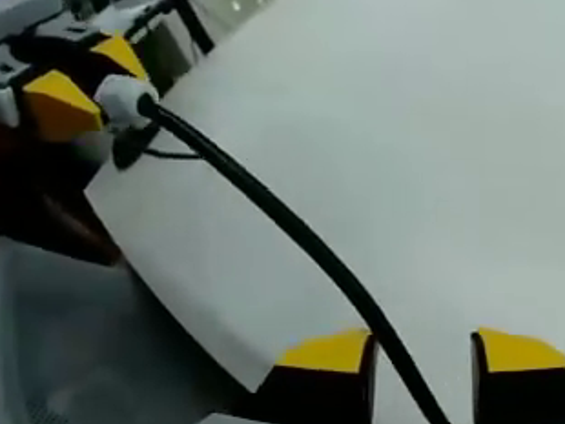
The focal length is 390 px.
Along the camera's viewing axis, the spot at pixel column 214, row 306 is 326 millimeters out.
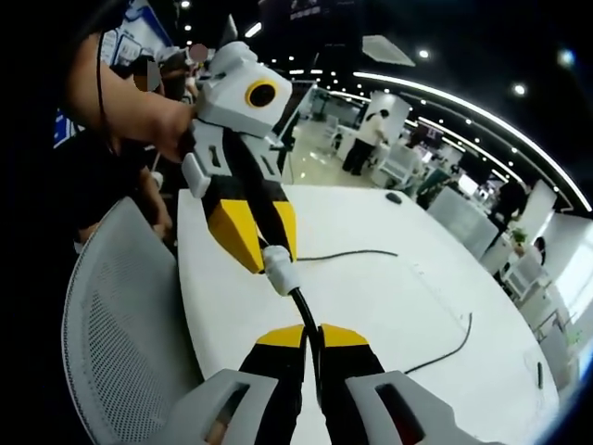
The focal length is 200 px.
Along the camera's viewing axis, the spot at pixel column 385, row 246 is 583 millimeters out.
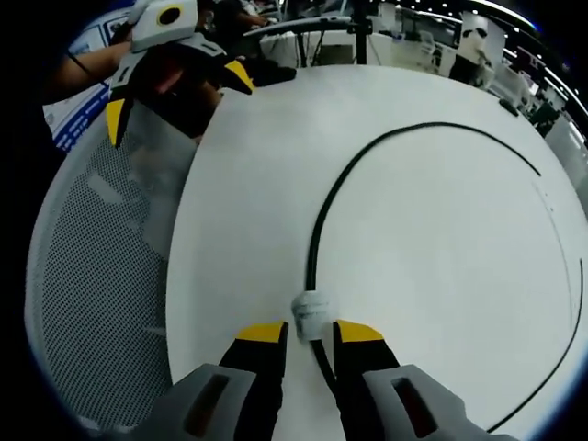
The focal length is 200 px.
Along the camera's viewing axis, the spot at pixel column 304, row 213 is 169 millimeters out.
